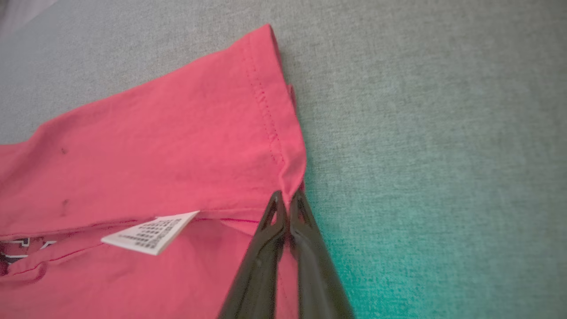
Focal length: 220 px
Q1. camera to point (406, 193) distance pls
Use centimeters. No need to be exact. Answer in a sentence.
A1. Point (406, 193) lies at roughly 10 centimetres from the camera.

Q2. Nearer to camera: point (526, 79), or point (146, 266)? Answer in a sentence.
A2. In this photo, of point (526, 79) and point (146, 266), the one closer to the camera is point (526, 79).

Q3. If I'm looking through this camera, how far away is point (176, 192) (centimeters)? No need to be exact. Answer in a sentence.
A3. Relative to the camera, point (176, 192) sits at a depth of 12 centimetres.

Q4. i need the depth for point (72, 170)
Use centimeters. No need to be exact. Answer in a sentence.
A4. The depth of point (72, 170) is 15 centimetres.

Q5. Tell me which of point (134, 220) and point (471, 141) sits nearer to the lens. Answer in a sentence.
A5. In the comparison between point (134, 220) and point (471, 141), the closer to the camera is point (471, 141).

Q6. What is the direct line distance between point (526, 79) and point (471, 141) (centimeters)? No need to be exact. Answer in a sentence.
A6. The segment joining point (526, 79) and point (471, 141) has a length of 4 centimetres.

